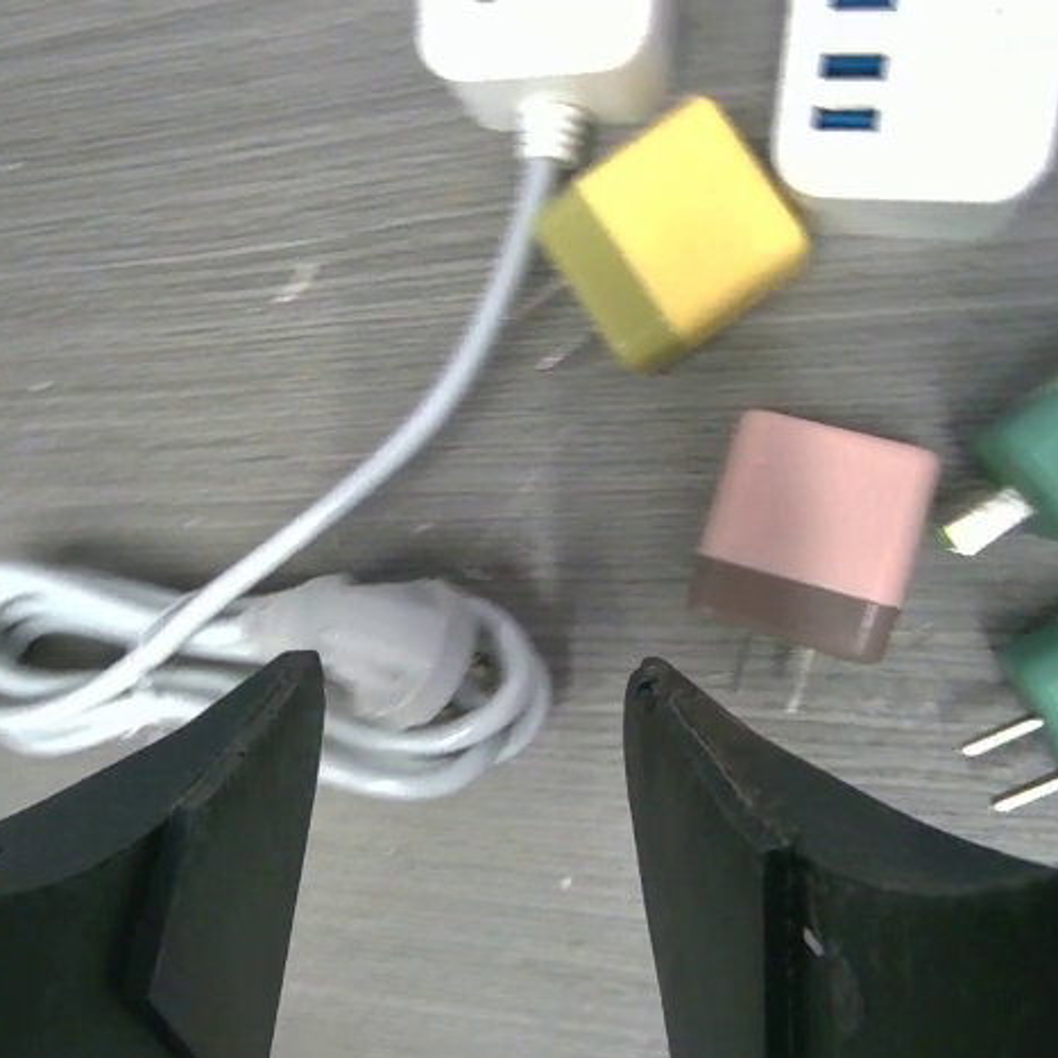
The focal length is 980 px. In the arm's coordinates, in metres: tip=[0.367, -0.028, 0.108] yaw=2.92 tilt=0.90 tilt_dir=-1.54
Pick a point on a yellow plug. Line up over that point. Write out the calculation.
Yellow plug: at (676, 239)
Spot straight below the gripper: (587, 626)
Gap right in the image ≈ 0.024 m
Gap up in the image ≈ 0.081 m
Image right, in the arm's axes = (cos(yaw), sin(yaw)) = (cos(2.92), sin(2.92)) = (-0.976, 0.220)
Image up, in the arm's axes = (-sin(yaw), cos(yaw)) = (-0.220, -0.976)
Move = gap right × image right + gap up × image up = 0.024 × (-0.976, 0.220) + 0.081 × (-0.220, -0.976) = (-0.041, -0.074) m
New position = tip + move = (0.367, -0.028) + (-0.041, -0.074) = (0.326, -0.102) m
Distance to move = √((-0.041)² + (-0.074)²) = 0.085 m
Lined up before the move (within 0.02 m)? 0.085 ≥ 0.02, so no
